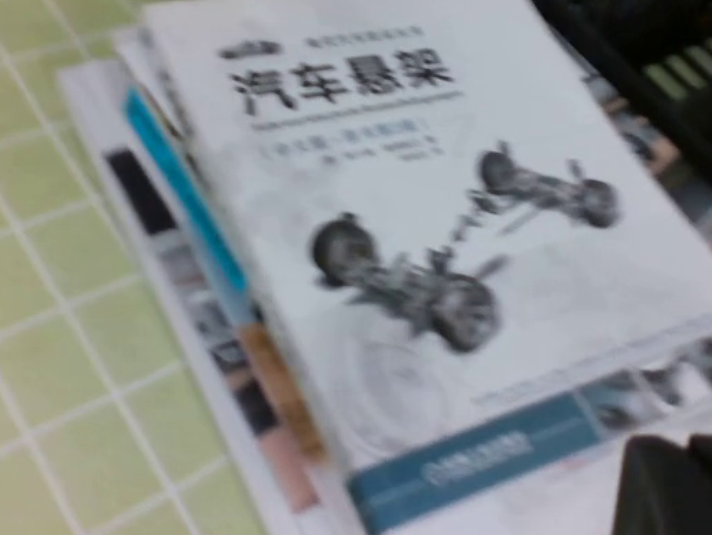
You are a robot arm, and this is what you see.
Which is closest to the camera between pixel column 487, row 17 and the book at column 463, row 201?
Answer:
The book at column 463, row 201.
